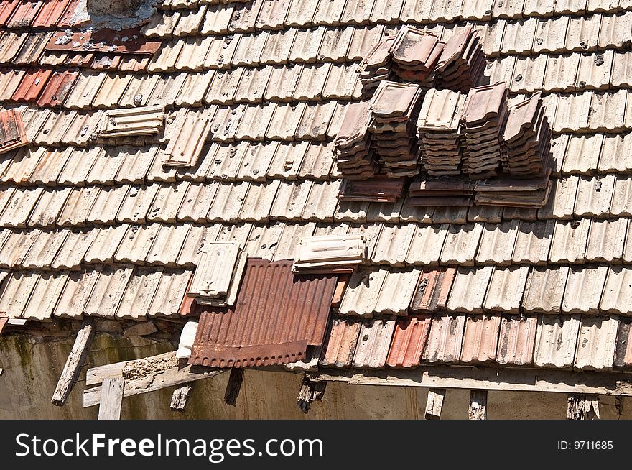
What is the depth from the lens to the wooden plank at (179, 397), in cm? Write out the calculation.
Edge pixels: (188, 384), (179, 411)
Real size across the line of sight ≈ 25.9 cm
Apparent size = sqrt((188 - 179)^2 + (411 - 384)^2) = 28 px
Focal length ≈ 990 px
Distance from the camera = focal length * real size / apparent size = 990 * 25.9 / 28 = 915.8 cm
